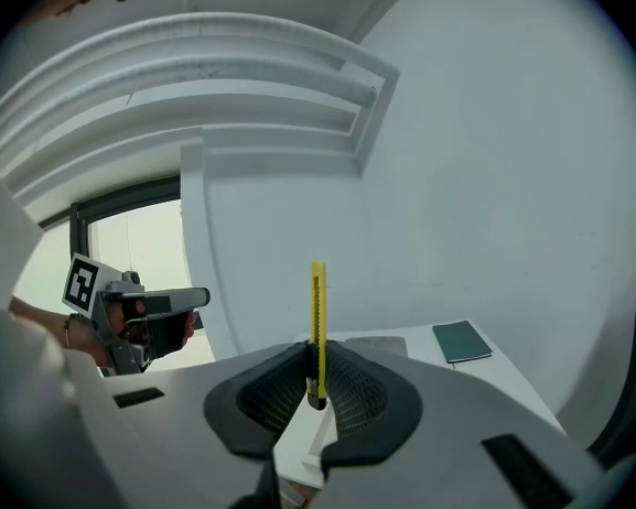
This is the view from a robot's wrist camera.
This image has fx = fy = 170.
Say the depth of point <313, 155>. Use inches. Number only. 36.5
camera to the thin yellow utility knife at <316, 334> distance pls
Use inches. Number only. 4.4
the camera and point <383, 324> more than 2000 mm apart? no
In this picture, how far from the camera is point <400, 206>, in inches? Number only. 32.3
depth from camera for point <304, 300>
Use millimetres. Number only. 842
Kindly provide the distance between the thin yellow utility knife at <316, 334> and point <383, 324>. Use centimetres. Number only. 112.3
